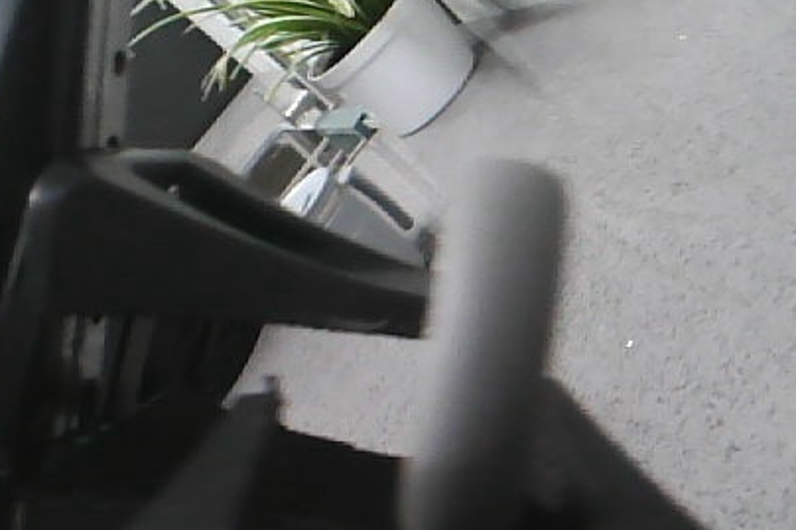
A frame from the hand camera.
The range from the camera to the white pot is 109.3 cm.
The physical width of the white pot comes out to 14.2 cm.
